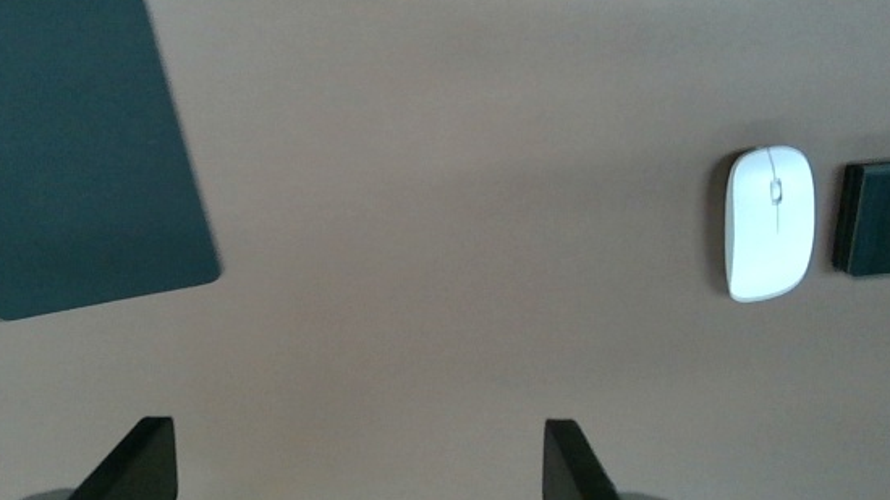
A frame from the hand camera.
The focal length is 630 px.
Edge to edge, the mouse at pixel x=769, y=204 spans 61 millimeters.
